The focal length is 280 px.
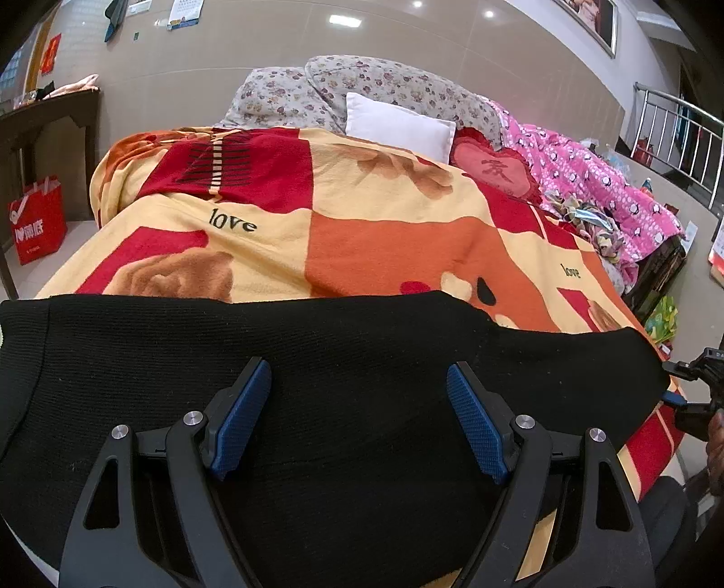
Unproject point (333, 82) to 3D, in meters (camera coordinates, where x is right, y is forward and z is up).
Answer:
(-0.089, 0.783, 0.766)

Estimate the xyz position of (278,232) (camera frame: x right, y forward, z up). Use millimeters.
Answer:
(-71, 236, 56)

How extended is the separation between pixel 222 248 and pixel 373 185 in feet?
0.679

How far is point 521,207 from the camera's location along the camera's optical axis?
1.311ft

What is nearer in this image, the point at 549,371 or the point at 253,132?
the point at 549,371

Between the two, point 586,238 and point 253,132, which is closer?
point 253,132

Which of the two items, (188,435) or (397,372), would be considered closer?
(188,435)

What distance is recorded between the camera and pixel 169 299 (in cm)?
11.9

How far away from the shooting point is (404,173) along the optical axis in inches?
13.79

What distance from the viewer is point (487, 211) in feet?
1.169

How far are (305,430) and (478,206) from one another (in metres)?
0.361

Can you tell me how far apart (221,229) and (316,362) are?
16.5 centimetres

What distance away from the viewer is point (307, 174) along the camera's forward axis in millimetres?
326

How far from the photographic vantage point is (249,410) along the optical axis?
87 millimetres

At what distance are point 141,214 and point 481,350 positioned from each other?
0.330 m

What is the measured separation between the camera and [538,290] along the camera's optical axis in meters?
0.275

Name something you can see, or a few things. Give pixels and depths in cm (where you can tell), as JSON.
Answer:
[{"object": "metal railing", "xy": [678, 131]}, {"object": "red heart cushion", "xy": [492, 170], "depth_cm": 87.4}, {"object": "red bag", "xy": [38, 220]}, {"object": "white pillow", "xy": [397, 125], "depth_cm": 79.3}, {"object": "pink quilt", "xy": [597, 190]}]

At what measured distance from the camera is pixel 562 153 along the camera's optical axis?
1004mm
